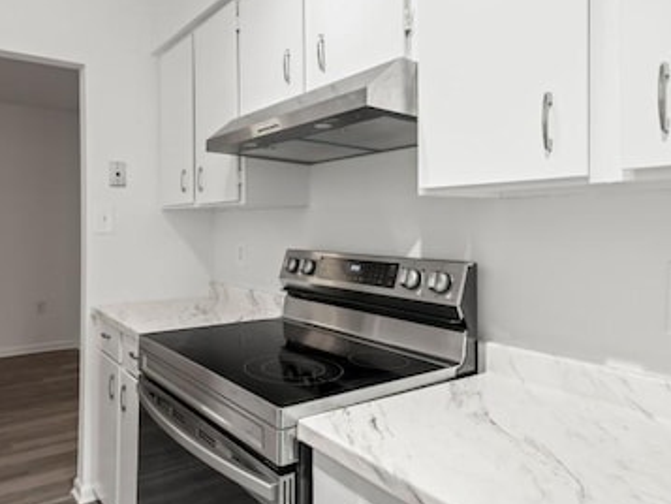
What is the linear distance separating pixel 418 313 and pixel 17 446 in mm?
2539

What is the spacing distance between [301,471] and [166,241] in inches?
67.1

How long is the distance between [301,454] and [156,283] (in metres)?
1.65

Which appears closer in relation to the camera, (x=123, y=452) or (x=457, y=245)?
(x=457, y=245)

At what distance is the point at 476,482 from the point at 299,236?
4.37 feet

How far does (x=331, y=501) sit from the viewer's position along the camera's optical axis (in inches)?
38.3

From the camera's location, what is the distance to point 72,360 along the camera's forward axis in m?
4.39

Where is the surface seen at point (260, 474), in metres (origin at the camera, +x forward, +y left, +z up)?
(1.06, 0.17, -0.46)

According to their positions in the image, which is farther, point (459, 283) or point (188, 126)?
point (188, 126)

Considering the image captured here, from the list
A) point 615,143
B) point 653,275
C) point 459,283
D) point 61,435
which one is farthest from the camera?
point 61,435

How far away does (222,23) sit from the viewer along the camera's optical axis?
186 cm

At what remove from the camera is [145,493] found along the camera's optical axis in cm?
156

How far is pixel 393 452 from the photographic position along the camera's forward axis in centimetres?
90

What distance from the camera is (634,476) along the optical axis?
896 mm

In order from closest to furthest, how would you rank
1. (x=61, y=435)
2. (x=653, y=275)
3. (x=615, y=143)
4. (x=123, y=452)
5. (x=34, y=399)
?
(x=615, y=143) → (x=653, y=275) → (x=123, y=452) → (x=61, y=435) → (x=34, y=399)

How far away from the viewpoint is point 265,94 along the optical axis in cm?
165

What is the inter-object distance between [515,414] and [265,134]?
36.1 inches

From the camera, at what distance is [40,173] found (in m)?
4.59

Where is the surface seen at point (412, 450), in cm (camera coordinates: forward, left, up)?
(92, -12, -34)

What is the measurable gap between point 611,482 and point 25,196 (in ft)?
16.9

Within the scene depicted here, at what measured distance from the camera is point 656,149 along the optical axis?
861 mm

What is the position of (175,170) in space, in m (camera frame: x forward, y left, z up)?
(2.23, 0.77, 0.39)

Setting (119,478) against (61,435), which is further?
(61,435)
